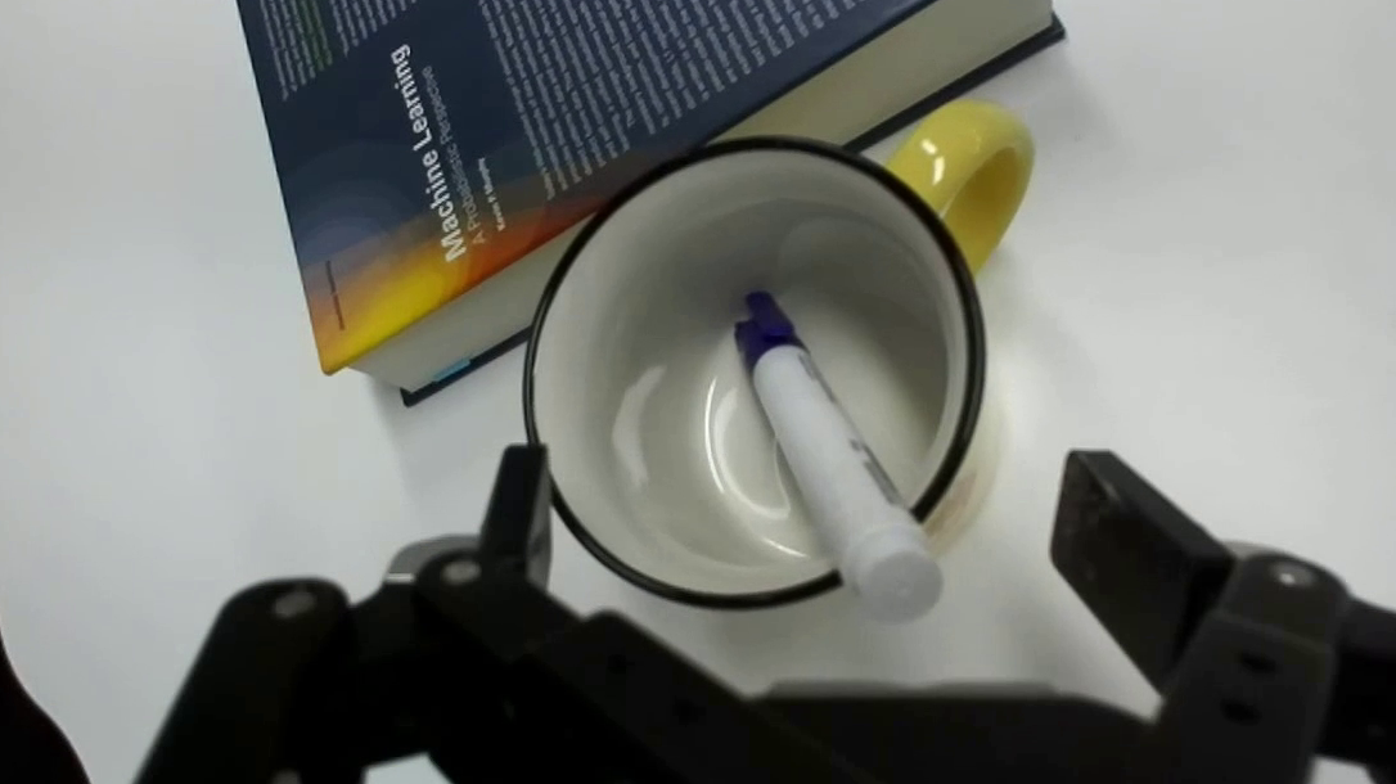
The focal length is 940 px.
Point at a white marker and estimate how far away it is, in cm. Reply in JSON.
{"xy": [868, 528], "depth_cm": 15.1}
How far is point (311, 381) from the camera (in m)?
0.359
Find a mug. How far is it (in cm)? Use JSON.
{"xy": [765, 213], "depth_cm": 21.5}
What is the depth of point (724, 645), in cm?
26.7
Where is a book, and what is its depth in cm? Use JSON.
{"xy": [508, 49], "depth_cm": 29.0}
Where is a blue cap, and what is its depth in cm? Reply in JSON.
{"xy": [765, 332], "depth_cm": 23.6}
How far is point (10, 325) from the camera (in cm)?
45.6
